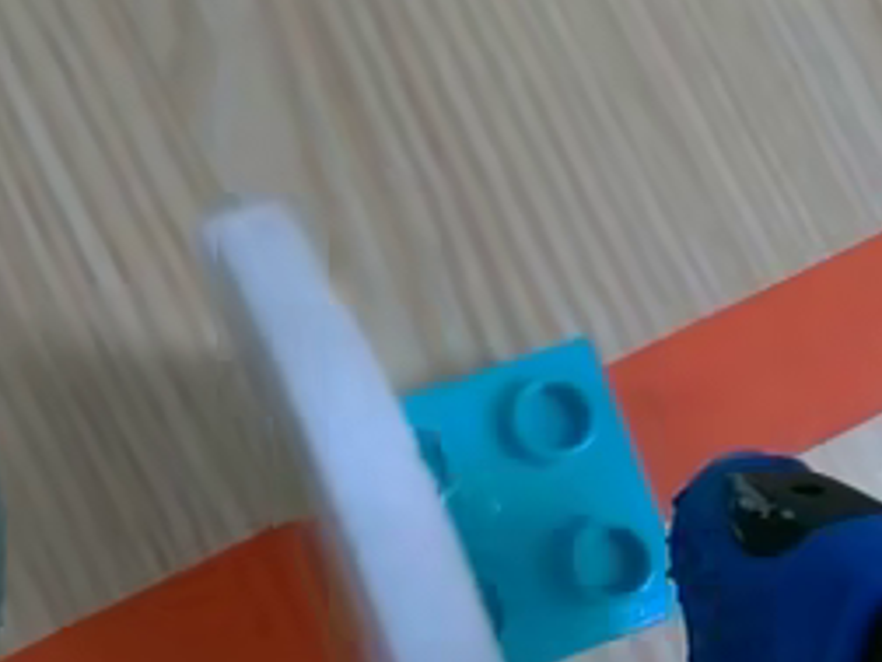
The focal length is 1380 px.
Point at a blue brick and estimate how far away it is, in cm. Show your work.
Location: (523, 439)
Opposite edges: (495, 368), (603, 638)
Size in pixels = sqrt((603 - 495)^2 + (638 - 368)^2) = 291 px
Actual size ≈ 3.5 cm
Depth = focal length * actual size / size in pixels = 1380 * 3.5 / 291 = 16.6 cm
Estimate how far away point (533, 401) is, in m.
0.164
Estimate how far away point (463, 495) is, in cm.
16.3
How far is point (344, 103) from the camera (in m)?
0.171
